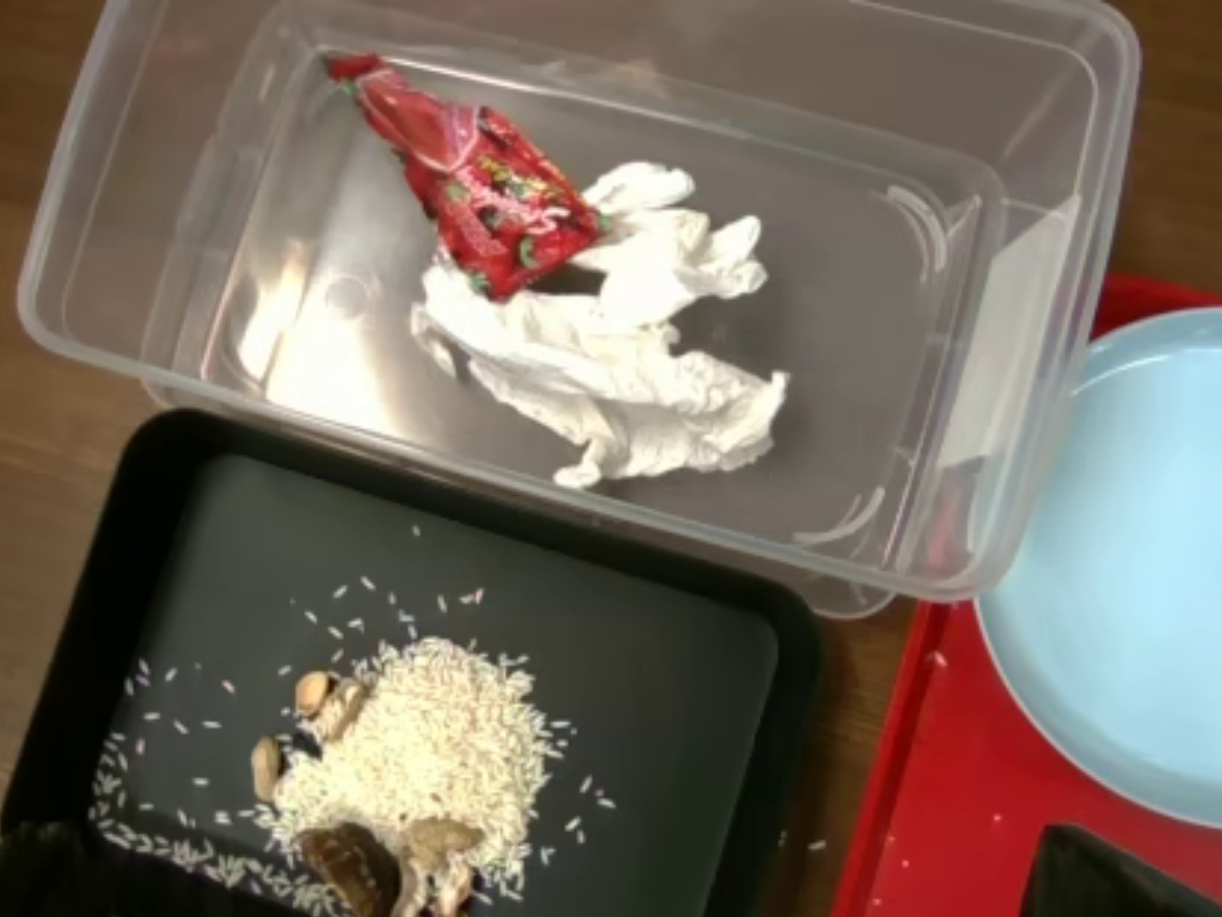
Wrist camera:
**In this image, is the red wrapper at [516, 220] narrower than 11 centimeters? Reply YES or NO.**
YES.

